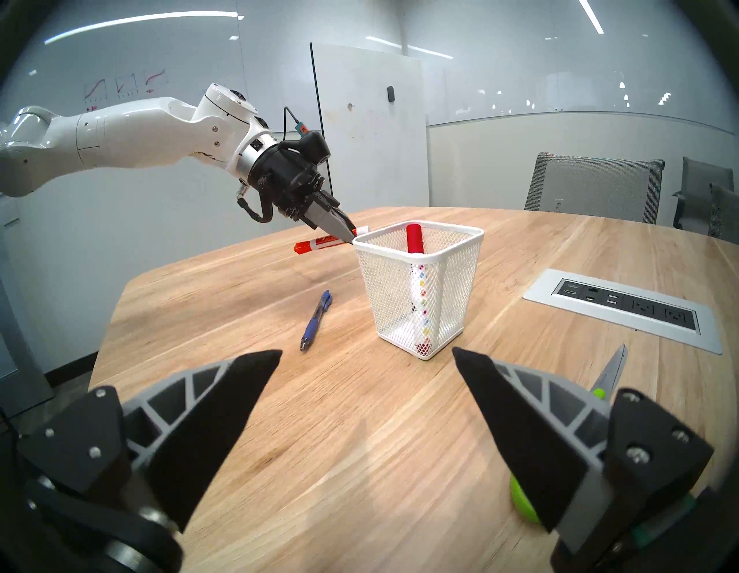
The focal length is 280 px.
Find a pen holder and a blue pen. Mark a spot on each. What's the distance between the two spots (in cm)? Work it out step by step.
Pen holder: at (419, 293), depth ≈ 22.5 cm
Blue pen: at (311, 329), depth ≈ 31.9 cm
Difference across the image ≈ 11.5 cm
Depth difference = 31.9 − 22.5 = 9.4 cm
Straight-line distance = √(difference across the image² + depth difference²) = √(11.5² + 9.4²) = 14.9 cm
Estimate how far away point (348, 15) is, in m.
2.090
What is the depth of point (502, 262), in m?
0.466
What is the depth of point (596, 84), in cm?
161.6
